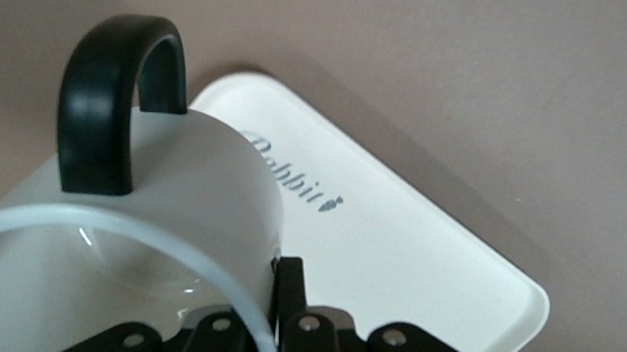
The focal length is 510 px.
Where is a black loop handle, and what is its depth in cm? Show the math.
Location: (127, 51)
Endpoints: (121, 16), (121, 194)
Size in pixels = 194 - 16 = 178 px
True size ≈ 4.2 cm
Distance from the camera = focal length · true size / size in pixels = 510 · 4.2 / 178 = 12.0 cm
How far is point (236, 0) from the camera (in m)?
0.277
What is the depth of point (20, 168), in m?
0.294
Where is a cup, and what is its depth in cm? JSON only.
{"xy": [150, 223], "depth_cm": 10.6}
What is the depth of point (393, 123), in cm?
31.4
